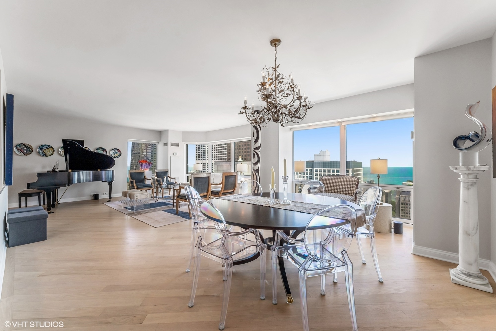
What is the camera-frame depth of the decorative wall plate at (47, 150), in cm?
583.0
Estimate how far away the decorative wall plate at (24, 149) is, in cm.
553.0
